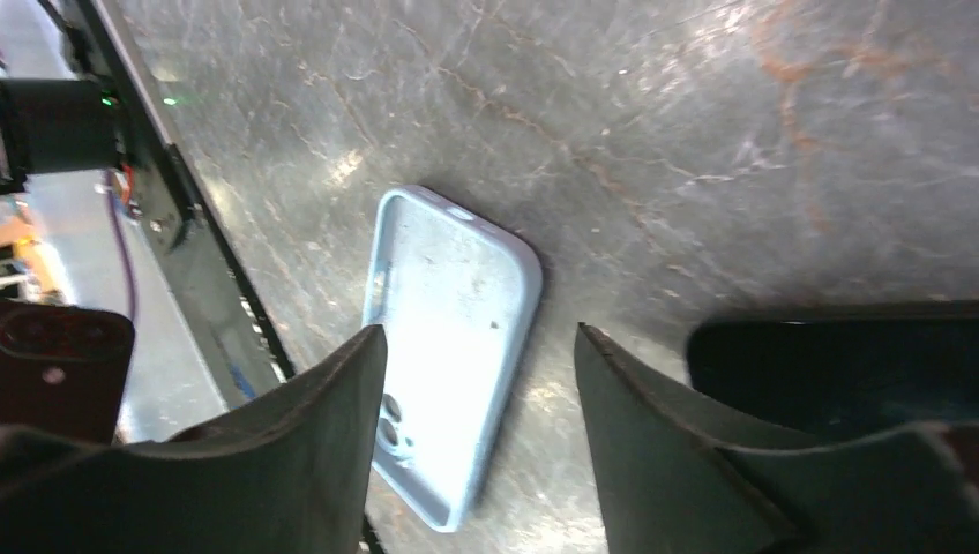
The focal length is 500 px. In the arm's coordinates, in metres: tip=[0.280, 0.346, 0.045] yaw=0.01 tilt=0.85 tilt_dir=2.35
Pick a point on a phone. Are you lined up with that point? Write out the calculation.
Phone: pixel (66, 345)
Spot straight below the gripper: (537, 306)
Gap right in the image: about -0.139 m
Gap up in the image: about -0.017 m
Image right, in the arm's axes = (cos(yaw), sin(yaw)) = (cos(0.01), sin(0.01)) = (1.000, 0.010)
Image up, in the arm's axes = (-sin(yaw), cos(yaw)) = (-0.010, 1.000)
Move = gap right * image right + gap up * image up = -0.139 * (1.000, 0.010) + (-0.017) * (-0.010, 1.000) = (-0.139, -0.018) m
Goal = tip + move = (0.280, 0.346) + (-0.139, -0.018) = (0.141, 0.328) m
Length of the move = sqrt((-0.139)^2 + (-0.018)^2) = 0.140 m
Lined up (within 0.02 m)? 0.140 >= 0.02, so no
